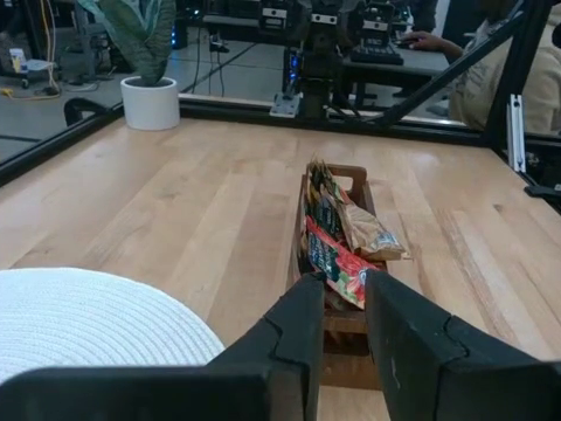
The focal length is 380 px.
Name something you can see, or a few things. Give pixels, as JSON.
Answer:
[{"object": "seated person", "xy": [552, 84]}]

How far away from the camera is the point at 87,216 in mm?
435

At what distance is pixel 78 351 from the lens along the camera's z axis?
27.5 centimetres

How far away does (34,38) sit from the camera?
4.144 m

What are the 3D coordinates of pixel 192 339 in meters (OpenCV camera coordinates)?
(-0.066, 0.097, 0.287)

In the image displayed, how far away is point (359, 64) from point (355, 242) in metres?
0.955

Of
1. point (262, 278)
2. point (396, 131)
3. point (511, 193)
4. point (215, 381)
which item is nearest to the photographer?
point (215, 381)

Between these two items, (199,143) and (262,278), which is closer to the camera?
(262,278)

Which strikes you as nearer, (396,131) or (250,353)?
(250,353)

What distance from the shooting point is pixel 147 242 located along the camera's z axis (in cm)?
39.8

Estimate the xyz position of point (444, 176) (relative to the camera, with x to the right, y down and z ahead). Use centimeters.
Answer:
(26.1, -5.5, 58.4)

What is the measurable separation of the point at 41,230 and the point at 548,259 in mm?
547

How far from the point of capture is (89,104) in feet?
2.278

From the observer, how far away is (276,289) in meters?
0.342

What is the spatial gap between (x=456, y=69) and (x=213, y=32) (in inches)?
33.83

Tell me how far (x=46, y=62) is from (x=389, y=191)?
15.435ft

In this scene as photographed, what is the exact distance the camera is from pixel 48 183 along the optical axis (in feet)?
1.635

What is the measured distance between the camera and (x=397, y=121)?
72.1 centimetres
